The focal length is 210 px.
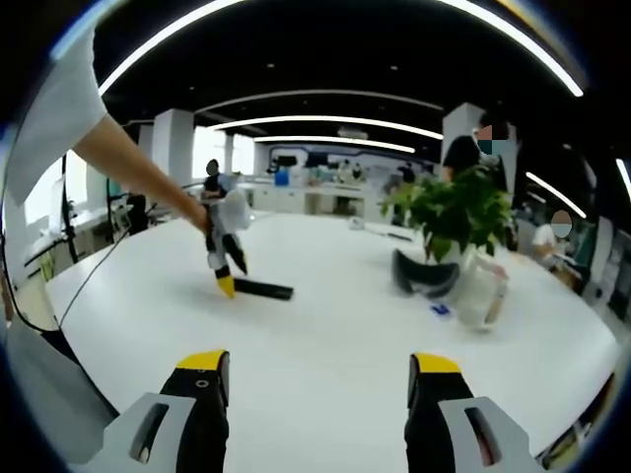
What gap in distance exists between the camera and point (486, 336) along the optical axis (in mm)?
295

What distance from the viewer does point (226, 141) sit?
4.07 meters

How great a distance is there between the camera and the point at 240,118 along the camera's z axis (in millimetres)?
3679

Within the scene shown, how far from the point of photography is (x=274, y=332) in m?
0.32

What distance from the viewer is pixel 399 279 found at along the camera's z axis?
44.7 centimetres

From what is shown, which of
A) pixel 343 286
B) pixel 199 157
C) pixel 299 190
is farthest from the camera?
pixel 199 157

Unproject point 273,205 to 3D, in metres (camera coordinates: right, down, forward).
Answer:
(-0.591, -0.643, 2.707)

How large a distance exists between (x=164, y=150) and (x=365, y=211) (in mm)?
3468

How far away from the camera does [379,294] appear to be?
445mm

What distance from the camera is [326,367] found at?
0.26 m

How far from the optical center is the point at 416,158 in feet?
12.05

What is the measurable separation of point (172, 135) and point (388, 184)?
3.71 meters

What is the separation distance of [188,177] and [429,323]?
4137 mm

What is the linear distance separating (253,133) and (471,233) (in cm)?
512.4

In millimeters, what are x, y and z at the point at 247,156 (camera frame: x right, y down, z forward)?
(-1627, -2274, 4305)

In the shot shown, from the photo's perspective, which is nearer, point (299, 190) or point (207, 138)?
point (299, 190)

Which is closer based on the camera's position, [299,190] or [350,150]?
[299,190]
